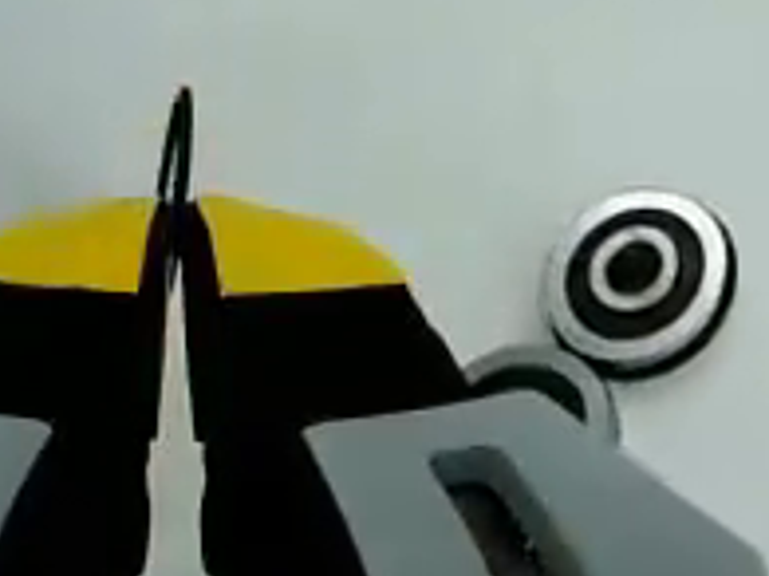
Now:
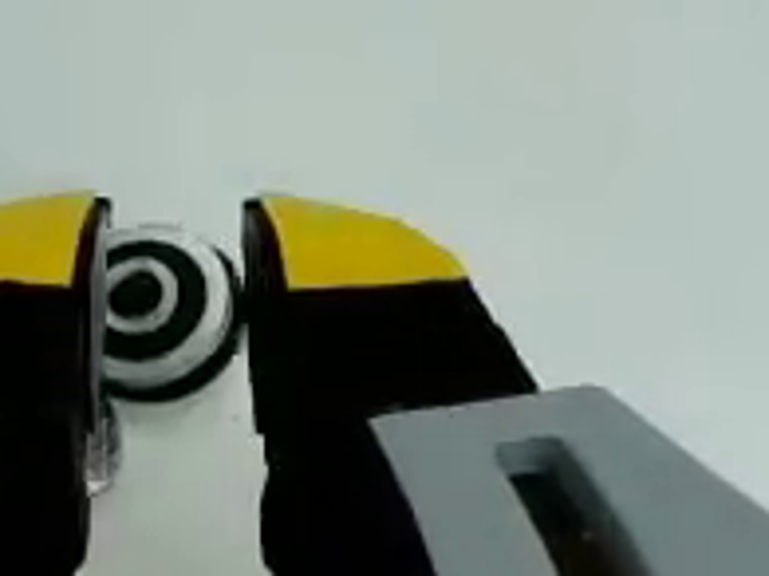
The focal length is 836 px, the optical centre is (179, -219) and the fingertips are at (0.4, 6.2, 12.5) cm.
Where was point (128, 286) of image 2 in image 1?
[622, 259]
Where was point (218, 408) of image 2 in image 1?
[702, 380]
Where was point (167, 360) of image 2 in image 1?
[663, 335]
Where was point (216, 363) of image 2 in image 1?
[708, 333]
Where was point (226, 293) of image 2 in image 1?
[719, 258]
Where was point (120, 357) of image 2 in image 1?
[612, 336]
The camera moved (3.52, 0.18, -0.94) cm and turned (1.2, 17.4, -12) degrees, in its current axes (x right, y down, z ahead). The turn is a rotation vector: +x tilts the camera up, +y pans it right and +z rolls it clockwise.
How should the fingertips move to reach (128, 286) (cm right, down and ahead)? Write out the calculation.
In image 1: (622, 259)
Lens distortion: too large to triangulate
Depth ≈ 16.2 cm
Right of the camera ≈ -1.1 cm
Down from the camera ≈ 11.2 cm
From the fingertips = (right, down, depth) − fingertips = (-1.1, 11.2, 16.2) − (0.4, 6.2, 12.5) = (-1.5, 5.0, 3.7) cm
Is that point where the fingertips would close? no
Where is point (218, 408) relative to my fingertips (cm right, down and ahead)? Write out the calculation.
In image 1: (702, 380)
Lens distortion: too large to triangulate
Depth ≈ 14.9 cm
Right of the camera ≈ 0.9 cm
Down from the camera ≈ 14.0 cm
From the fingertips = (right, down, depth) − fingertips = (0.9, 14.0, 14.9) − (0.4, 6.2, 12.5) = (0.5, 7.8, 2.4) cm
Is that point where the fingertips would close? no
